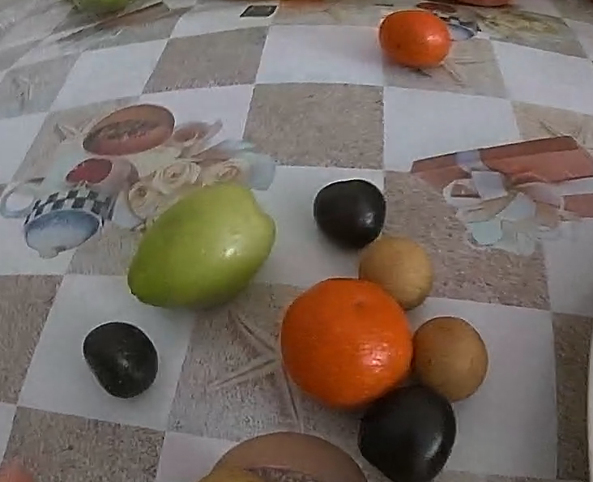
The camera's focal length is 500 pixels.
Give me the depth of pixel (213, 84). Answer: About 0.269 m
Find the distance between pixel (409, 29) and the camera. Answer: About 0.237 m
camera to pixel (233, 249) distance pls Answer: About 0.164 m
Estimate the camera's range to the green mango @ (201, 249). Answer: About 0.161 m
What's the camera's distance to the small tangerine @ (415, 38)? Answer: About 0.236 m
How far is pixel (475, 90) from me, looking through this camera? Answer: About 0.246 m
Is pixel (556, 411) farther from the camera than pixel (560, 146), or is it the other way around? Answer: Pixel (560, 146)
